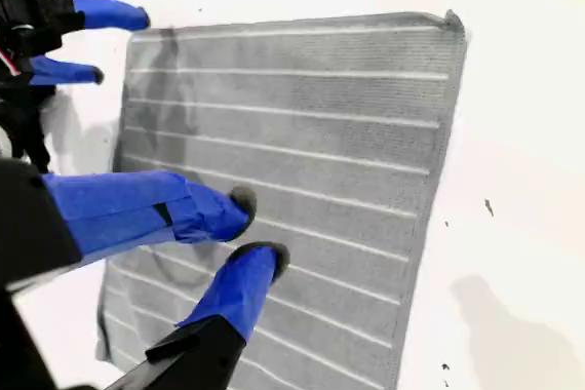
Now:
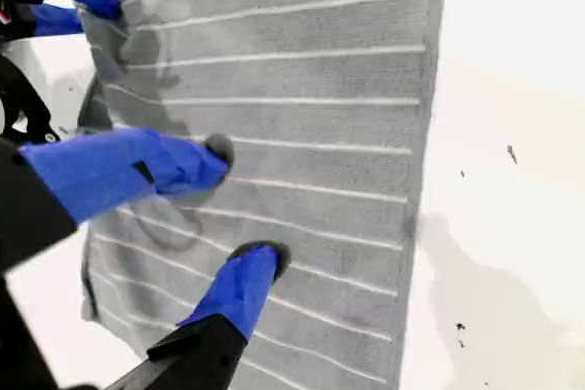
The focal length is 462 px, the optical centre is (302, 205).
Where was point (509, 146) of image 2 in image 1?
[487, 200]
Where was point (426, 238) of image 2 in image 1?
[414, 282]
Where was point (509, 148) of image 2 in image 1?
[486, 201]
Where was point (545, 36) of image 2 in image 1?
[516, 107]
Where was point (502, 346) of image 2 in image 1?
[483, 387]
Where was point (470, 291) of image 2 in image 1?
[454, 334]
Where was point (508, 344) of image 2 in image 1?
[488, 385]
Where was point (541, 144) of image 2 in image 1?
[514, 200]
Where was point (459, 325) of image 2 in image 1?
[444, 366]
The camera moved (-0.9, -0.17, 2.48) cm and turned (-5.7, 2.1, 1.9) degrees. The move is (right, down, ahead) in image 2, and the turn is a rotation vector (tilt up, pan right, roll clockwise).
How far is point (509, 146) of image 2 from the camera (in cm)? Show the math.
In image 1: (487, 200)
Lens distortion: small
With the camera's turn undone = (487, 200) rotated by (5.7, -2.1, -1.9) degrees = (468, 148)
Parallax in x = 468 − 509 = -41 px
Pixels from centre = 468 − 302 = 166 px
Depth = (focal length × move right − pixels from centre × move ahead) / parallax = (462 × (-0.9) − 166 × 2.48) / (-41) = (-415.8 − 411.68) / (-41) = -827.48 / (-41) = 20.2 cm
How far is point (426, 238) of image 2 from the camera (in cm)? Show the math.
In image 1: (414, 282)
Lens distortion: small
With the camera's turn undone = (414, 282) rotated by (5.7, -2.1, -1.9) degrees = (397, 232)
Parallax in x = 397 − 426 = -29 px
Pixels from centre = 397 − 302 = 95 px
Depth = (focal length × move right − pixels from centre × move ahead) / parallax = (462 × (-0.9) − 95 × 2.48) / (-29) = (-415.8 − 235.6) / (-29) = -651.4 / (-29) = 22.5 cm
